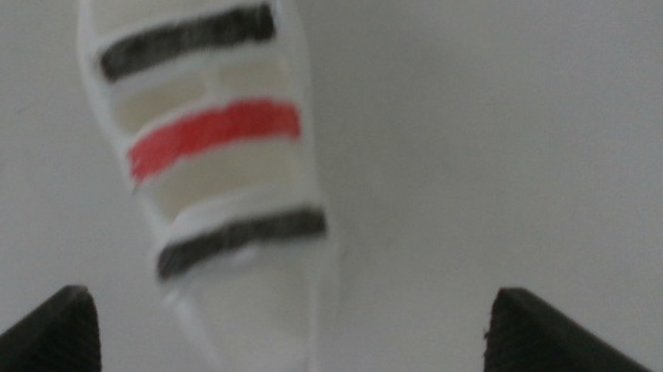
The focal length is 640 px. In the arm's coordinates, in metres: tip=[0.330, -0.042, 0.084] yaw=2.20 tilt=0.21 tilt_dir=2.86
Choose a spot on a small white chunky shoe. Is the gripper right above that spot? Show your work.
Small white chunky shoe: at (193, 51)
Where the gripper would land: (264, 279)
Error right in the image ≈ -0.015 m
Error up in the image ≈ 0.051 m
Image right, in the arm's axes = (cos(yaw), sin(yaw)) = (cos(2.20), sin(2.20)) = (-0.589, 0.808)
Image up, in the arm's axes = (-sin(yaw), cos(yaw)) = (-0.808, -0.589)
Move = error right × image right + error up × image up = -0.015 × (-0.589, 0.808) + 0.051 × (-0.808, -0.589) = (-0.032, -0.042) m
New position = tip + move = (0.330, -0.042) + (-0.032, -0.042) = (0.298, -0.084) m
Distance to move = √((-0.032)² + (-0.042)²) = 0.053 m
Lined up (within 0.02 m)? 0.053 ≥ 0.02, so no
